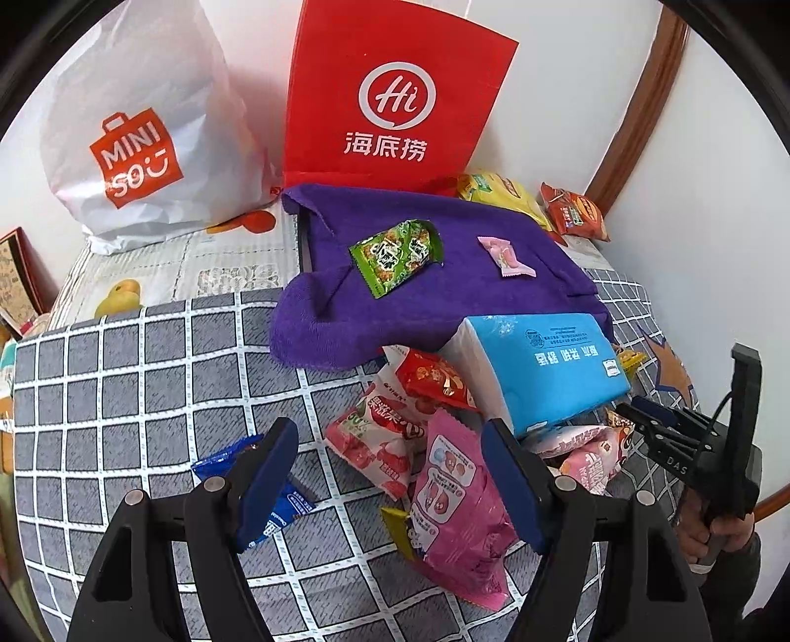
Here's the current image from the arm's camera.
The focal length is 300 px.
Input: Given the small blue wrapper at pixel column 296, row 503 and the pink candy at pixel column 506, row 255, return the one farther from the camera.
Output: the pink candy
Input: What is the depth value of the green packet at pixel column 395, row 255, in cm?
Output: roughly 26.5 cm
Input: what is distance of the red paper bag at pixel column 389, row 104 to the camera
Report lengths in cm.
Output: roughly 25.2 cm
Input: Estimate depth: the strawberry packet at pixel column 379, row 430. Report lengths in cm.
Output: roughly 17.6 cm
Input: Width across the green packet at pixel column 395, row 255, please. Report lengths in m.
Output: roughly 0.049 m
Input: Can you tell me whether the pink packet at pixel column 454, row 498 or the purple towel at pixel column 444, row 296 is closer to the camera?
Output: the pink packet
